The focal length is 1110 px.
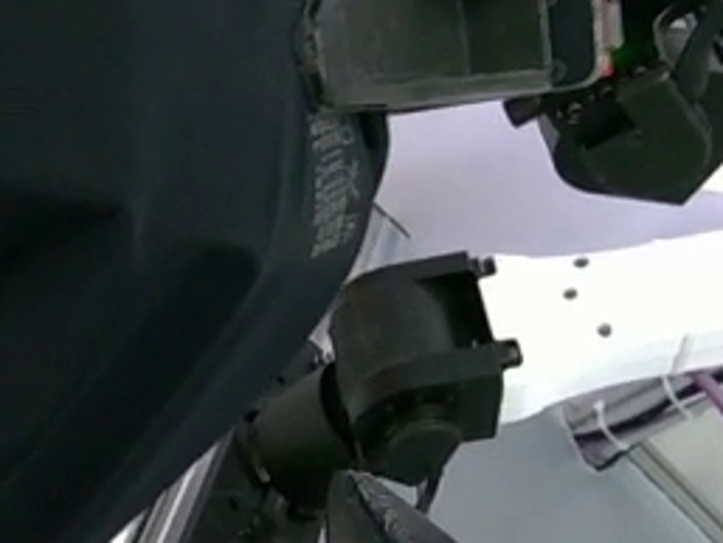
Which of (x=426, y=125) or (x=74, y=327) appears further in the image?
(x=426, y=125)

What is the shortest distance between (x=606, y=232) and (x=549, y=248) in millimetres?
40

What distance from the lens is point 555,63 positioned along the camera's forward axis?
0.776 feet

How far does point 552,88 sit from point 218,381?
0.105 m

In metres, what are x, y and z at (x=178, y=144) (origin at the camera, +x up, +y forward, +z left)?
(0.017, 0.152, 0.025)

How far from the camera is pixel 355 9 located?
0.185 metres

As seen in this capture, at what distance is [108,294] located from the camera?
151mm

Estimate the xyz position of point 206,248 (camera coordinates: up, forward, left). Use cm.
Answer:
(0.3, 15.4, 2.2)

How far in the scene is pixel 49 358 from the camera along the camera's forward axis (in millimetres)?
153

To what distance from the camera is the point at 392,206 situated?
833 mm

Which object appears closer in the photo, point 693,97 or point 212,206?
point 212,206

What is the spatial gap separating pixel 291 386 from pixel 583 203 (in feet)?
1.033

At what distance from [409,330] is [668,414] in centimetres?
44.1

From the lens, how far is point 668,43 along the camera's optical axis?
34.1cm

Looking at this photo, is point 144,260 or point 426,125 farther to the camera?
point 426,125

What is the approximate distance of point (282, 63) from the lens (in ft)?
0.548

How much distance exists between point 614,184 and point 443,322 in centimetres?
15.0

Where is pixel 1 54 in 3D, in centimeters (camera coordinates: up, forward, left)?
(3.0, 14.7, 4.9)

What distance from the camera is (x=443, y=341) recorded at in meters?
0.493

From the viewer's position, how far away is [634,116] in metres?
0.347

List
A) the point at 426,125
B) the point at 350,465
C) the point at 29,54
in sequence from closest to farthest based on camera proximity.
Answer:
the point at 29,54 < the point at 350,465 < the point at 426,125

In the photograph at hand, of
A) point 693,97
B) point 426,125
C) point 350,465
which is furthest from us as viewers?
point 426,125

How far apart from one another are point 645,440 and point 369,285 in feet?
1.594
